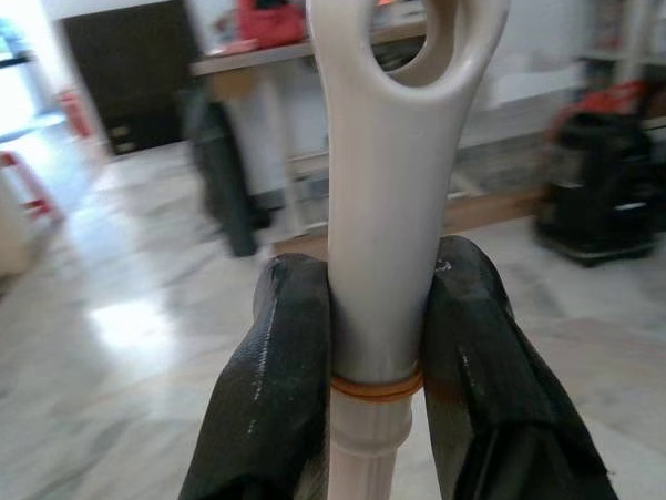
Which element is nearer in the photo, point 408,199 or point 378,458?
point 408,199

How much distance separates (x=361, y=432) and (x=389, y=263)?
0.04 metres

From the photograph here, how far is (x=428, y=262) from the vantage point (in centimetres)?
7.9

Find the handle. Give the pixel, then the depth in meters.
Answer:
[374,208], 0.073 meters

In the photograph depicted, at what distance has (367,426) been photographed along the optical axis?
0.317 ft

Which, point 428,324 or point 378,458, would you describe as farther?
point 378,458

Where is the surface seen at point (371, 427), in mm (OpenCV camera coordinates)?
(8, 38, 97)

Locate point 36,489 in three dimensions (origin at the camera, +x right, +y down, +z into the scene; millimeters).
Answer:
(-622, 502, 960)

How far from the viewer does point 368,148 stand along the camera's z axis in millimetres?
70

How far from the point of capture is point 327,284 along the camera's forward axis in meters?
0.08

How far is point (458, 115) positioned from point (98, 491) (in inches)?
44.13

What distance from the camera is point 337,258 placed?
81 mm

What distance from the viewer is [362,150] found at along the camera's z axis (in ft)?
0.23

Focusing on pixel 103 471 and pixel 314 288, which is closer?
pixel 314 288

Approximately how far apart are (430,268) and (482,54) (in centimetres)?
3.6

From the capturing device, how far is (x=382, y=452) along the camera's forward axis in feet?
0.35

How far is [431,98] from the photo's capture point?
0.208ft
